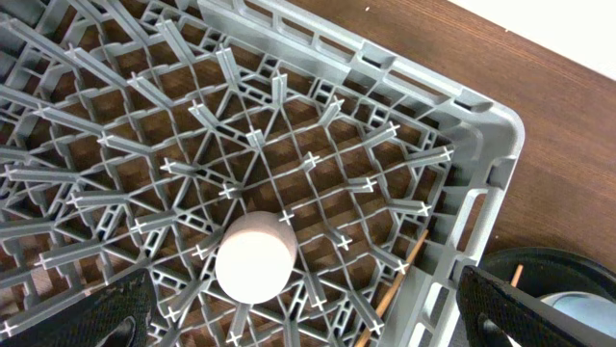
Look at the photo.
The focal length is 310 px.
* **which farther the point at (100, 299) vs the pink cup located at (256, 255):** The pink cup located at (256, 255)
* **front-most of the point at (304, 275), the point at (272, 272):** The point at (272, 272)
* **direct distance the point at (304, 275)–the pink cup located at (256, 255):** 4.3 inches
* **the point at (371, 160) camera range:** 13.8 inches
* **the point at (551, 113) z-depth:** 15.5 inches
